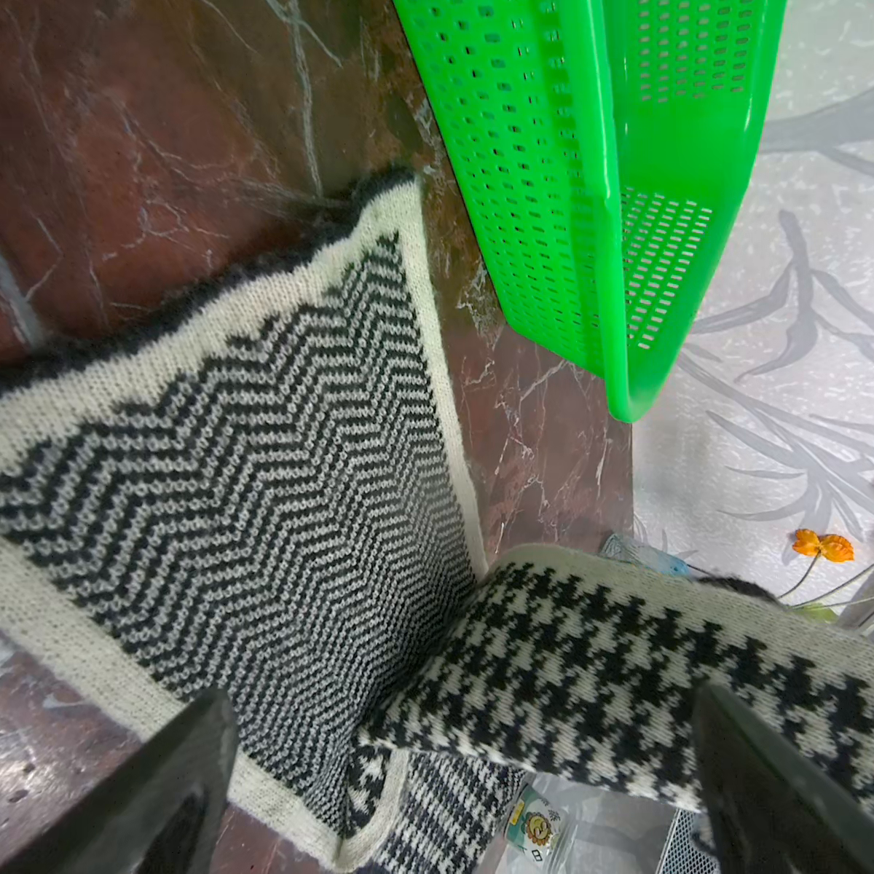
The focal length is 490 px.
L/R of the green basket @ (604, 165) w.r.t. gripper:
right
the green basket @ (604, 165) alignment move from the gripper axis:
right 1.8 in, up 3.5 in
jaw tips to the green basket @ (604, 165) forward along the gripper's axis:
4.5 in
